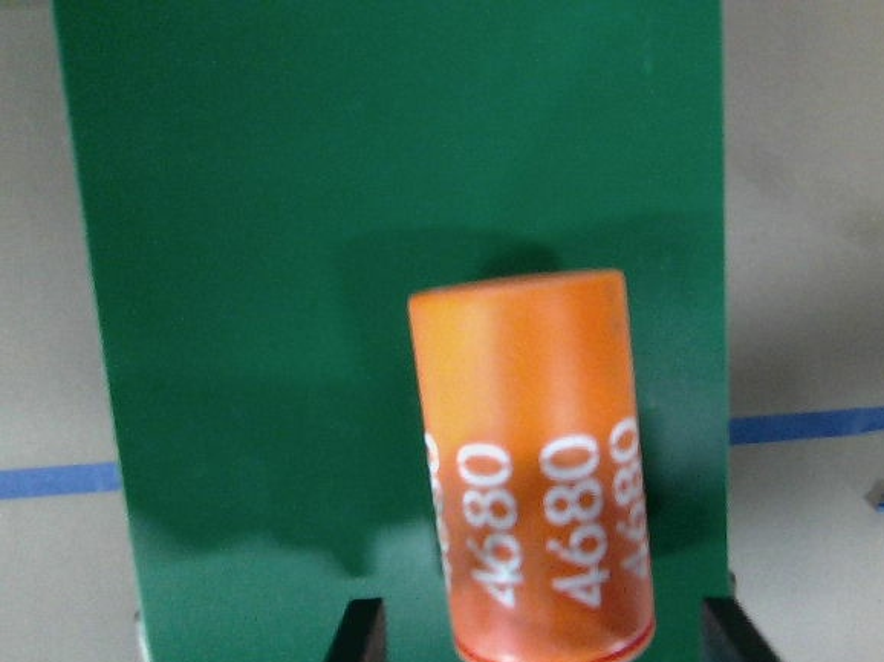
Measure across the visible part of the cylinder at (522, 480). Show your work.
Real size ≈ 4.5 cm
Endpoints: (431, 490), (641, 469)
Size in the image = √((641 - 431)² + (490 - 469)²) = 211 px
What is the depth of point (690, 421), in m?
0.178
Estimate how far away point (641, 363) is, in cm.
17.4
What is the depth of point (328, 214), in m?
0.162
